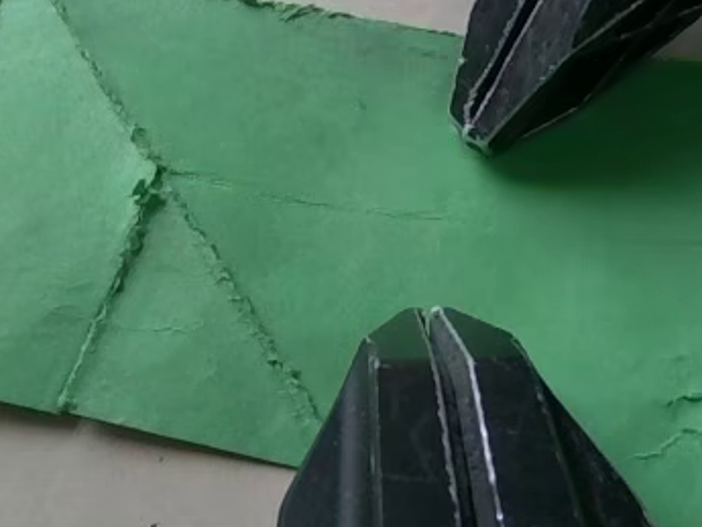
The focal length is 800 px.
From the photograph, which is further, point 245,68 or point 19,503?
point 245,68

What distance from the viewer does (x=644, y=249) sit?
109 millimetres

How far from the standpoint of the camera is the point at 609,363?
0.101 m

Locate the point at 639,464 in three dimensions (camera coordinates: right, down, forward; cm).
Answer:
(3.4, 2.4, 9.4)

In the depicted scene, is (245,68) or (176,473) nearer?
(176,473)

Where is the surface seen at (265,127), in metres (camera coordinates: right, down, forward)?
(-0.012, -0.020, 0.118)

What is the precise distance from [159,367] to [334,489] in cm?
4.1

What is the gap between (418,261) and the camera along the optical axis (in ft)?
0.352

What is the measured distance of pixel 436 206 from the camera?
0.370 feet

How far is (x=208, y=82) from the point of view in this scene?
4.80 inches

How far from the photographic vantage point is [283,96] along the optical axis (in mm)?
121

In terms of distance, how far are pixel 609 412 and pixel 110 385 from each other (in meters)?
0.061

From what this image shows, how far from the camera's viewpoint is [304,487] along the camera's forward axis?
68 mm

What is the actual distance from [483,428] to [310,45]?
7.8cm

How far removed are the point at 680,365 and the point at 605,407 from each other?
0.011 m

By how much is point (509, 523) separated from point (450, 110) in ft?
0.240

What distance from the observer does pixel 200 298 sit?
102mm

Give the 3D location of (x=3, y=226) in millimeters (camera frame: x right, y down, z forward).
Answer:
(-48, -5, 110)

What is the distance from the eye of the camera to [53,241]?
109 millimetres
